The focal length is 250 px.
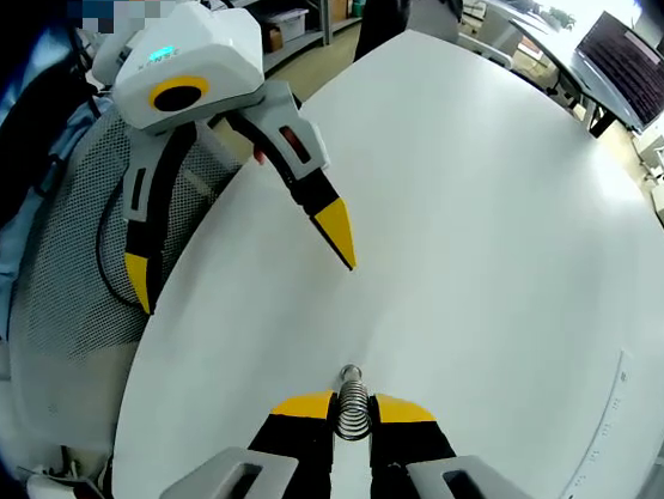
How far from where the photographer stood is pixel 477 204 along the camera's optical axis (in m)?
0.233

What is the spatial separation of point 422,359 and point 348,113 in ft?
0.921

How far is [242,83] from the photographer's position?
3.53 inches

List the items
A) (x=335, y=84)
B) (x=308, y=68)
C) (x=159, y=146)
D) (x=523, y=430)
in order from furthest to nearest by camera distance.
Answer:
(x=308, y=68), (x=335, y=84), (x=523, y=430), (x=159, y=146)

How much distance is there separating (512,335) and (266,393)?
233 millimetres

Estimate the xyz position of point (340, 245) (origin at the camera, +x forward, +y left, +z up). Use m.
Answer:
(0.159, -0.005, 0.002)

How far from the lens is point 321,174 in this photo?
14.4cm

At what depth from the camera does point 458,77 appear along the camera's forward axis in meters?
0.313

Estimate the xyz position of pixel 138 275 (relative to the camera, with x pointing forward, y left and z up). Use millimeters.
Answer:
(135, 132, -14)

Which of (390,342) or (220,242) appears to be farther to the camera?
(220,242)

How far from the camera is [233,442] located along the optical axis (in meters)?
0.169

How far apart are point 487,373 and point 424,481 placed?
19.1 centimetres

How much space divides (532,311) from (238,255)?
29.7 centimetres

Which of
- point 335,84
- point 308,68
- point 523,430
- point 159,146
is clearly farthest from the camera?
point 308,68

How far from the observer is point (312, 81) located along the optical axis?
1372 mm

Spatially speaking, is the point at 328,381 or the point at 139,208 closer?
the point at 139,208

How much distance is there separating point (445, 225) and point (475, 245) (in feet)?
0.119

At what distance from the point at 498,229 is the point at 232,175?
29.7 centimetres

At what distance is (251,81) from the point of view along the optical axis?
9.2 cm

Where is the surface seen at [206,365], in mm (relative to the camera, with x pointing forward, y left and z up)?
(194, 117, -103)

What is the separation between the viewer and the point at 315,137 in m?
0.137

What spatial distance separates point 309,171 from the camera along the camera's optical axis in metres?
0.142
